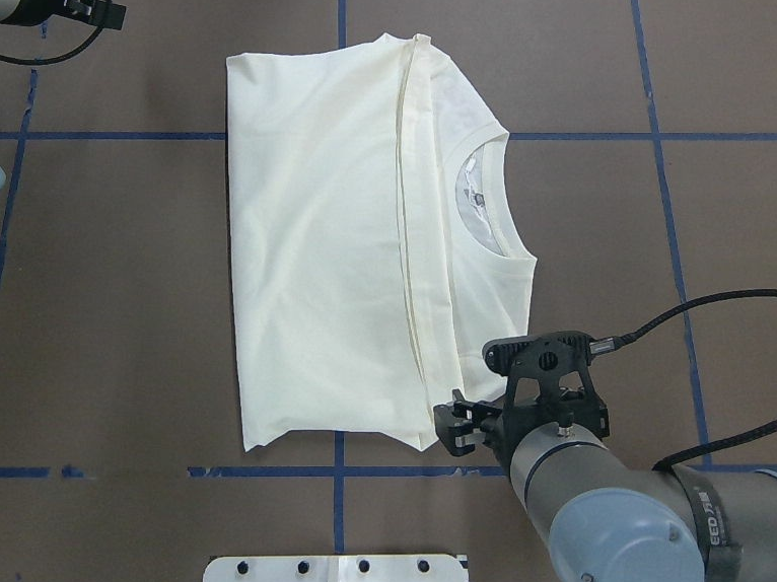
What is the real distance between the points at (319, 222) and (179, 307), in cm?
19.0
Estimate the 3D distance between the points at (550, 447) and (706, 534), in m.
0.11
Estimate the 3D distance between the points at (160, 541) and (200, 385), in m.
0.16
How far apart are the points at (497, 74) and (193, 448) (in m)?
0.59
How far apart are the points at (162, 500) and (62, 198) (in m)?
0.38
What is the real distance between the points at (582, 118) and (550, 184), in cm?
10.5
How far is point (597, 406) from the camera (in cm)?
63.1
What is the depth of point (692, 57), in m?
0.94
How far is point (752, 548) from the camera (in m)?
0.42
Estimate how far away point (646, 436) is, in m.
0.77
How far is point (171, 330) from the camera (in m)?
0.81
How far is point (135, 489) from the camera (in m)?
0.75
